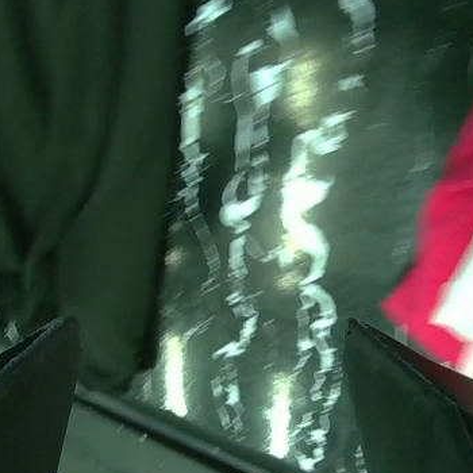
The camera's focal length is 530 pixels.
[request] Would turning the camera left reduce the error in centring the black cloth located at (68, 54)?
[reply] yes
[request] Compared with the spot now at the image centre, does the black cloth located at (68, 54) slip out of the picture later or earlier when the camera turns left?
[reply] later
